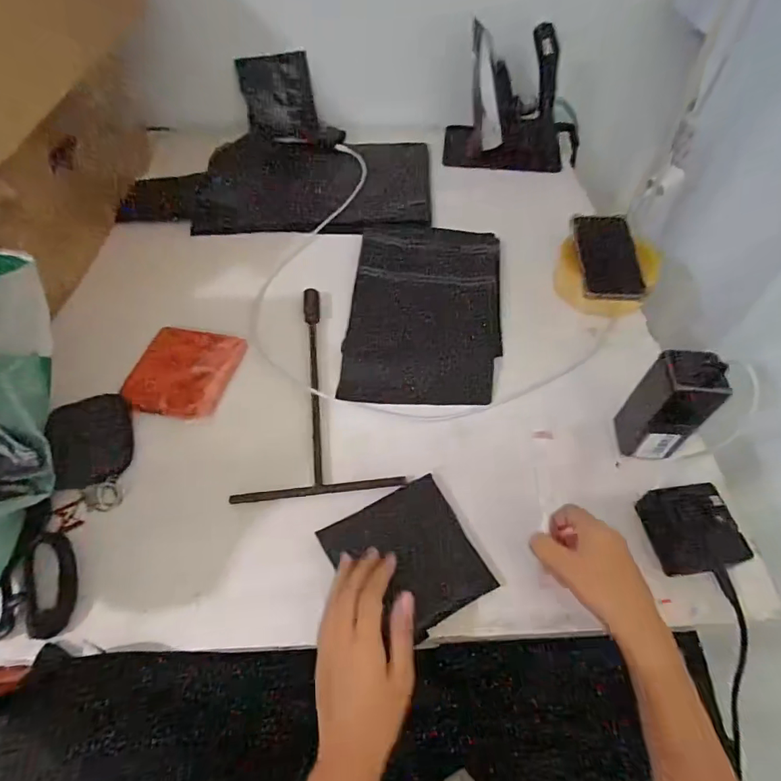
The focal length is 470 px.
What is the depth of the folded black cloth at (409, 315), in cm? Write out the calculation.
Edge pixels: (421, 226), (421, 405)
Real span parallel to the image plane ≈ 24.6 cm
Span in pixels = 405 - 226 = 179 px
Distance = focal length · real span / span in pixels = 470 · 24.6 / 179 = 64.6 cm
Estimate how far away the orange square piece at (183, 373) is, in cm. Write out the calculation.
Edge pixels: (120, 392), (246, 343)
Real span parallel to the image plane ≈ 16.7 cm
Span in pixels = √((246 - 120)² + (392 - 343)²) = 135 px
Distance = focal length · real span / span in pixels = 470 · 16.7 / 135 = 58.1 cm
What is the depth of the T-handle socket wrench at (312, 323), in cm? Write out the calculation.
Edge pixels: (312, 288), (312, 495)
Real span parallel to the image plane ≈ 25.1 cm
Span in pixels = 495 - 288 = 207 px
Distance = focal length · real span / span in pixels = 470 · 25.1 / 207 = 57.0 cm
